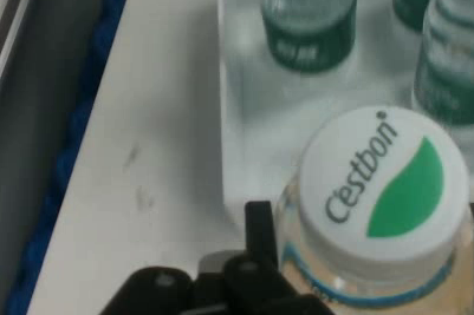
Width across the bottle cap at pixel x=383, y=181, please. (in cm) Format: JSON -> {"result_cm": 3.3}
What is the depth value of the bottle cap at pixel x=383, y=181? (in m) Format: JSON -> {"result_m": 0.140}
